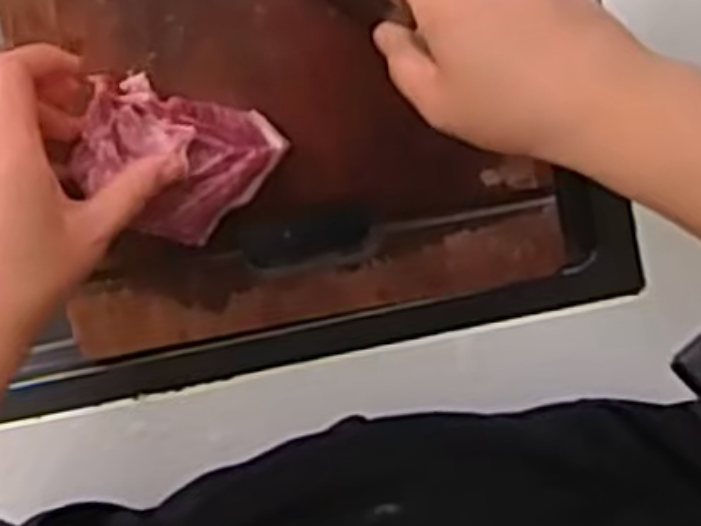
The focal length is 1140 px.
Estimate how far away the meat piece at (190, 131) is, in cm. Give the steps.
Opposite edges: (91, 83), (289, 148)
True span ≈ 10.4 cm
Apparent span = √((289 − 91)² + (148 − 83)²) = 208 px
Depth = focal length × true span / apparent span = 1140 × 10.4 / 208 = 57.0 cm
